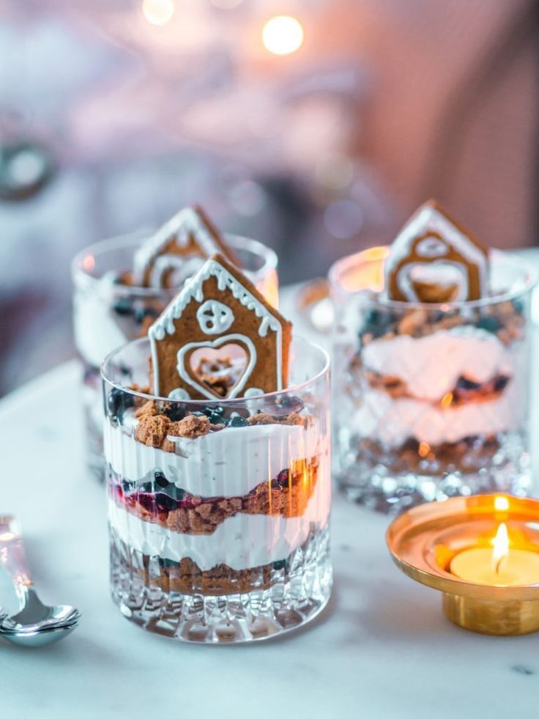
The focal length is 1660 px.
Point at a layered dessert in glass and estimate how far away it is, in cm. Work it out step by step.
Location: (220, 470)
Endpoints: (220, 259), (222, 640)
Apparent span = √((222 − 220)² + (640 − 259)²) = 381 px
Real span ≈ 13.7 cm
Depth = focal length × real span / apparent span = 1660 × 13.7 / 381 = 59.7 cm
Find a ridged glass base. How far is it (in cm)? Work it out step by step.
Location: (222, 611)
Endpoints: (113, 598), (330, 591)
Apparent span = √((330 − 113)² + (598 − 591)²) = 217 px
Real span ≈ 7.9 cm
Depth = focal length × real span / apparent span = 1660 × 7.9 / 217 = 60.4 cm
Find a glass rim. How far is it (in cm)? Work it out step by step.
Location: (218, 399)
Endpoints: (102, 379), (328, 370)
Apparent span = √((328 − 102)² + (379 − 370)²) = 226 px
Real span ≈ 8.1 cm
Depth = focal length × real span / apparent span = 1660 × 8.1 / 226 = 59.5 cm
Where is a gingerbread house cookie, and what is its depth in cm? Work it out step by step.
Location: (218, 339)
Endpoints: (151, 367), (280, 314)
Apparent span = √((280 − 151)² + (367 − 314)²) = 139 px
Real span ≈ 5.1 cm
Depth = focal length × real span / apparent span = 1660 × 5.1 / 139 = 60.9 cm
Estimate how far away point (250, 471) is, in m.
0.578
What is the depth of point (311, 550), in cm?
60.9
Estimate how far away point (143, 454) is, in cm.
58.6
